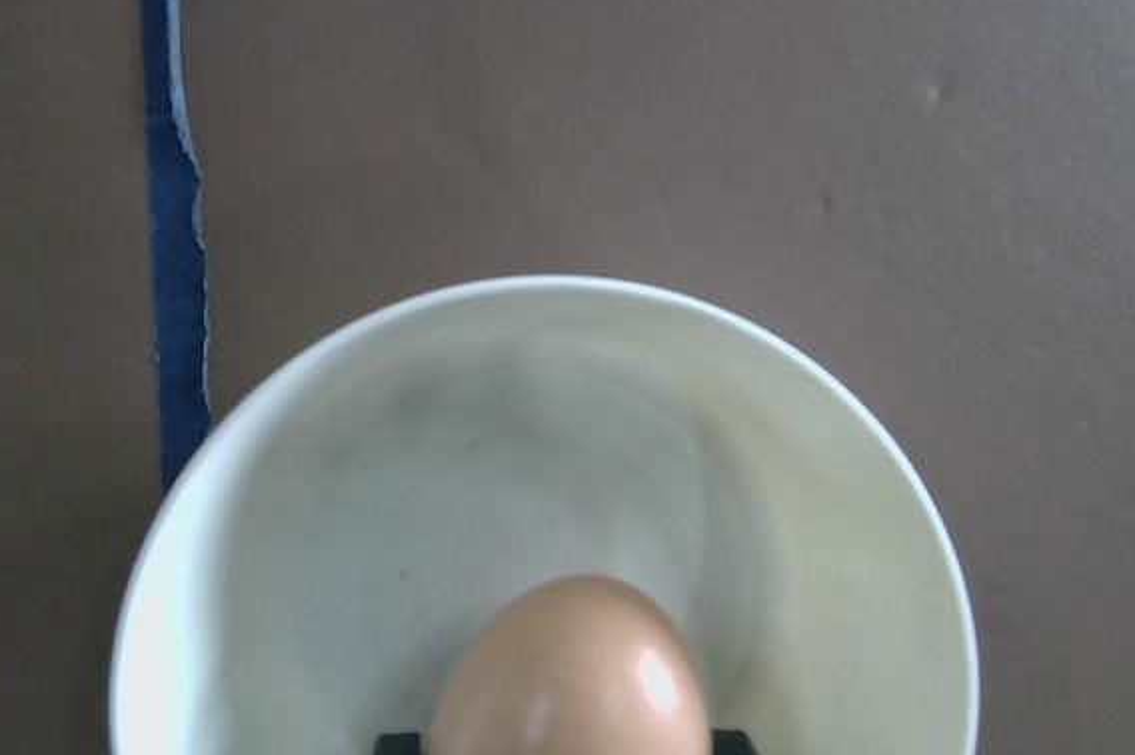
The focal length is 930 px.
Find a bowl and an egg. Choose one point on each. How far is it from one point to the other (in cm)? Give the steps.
Bowl: pixel (278, 460), depth ~ 16.0 cm
Egg: pixel (556, 670), depth ~ 15.0 cm
Difference in the image plane ~ 5.7 cm
Depth difference = 16.0 - 15.0 = 1.0 cm
Distance = sqrt(difference in the image plane**2 + depth difference**2) = sqrt(5.7**2 + 1.0**2) = 5.8 cm
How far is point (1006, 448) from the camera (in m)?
0.175
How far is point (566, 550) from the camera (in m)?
0.169
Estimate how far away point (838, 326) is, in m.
0.174
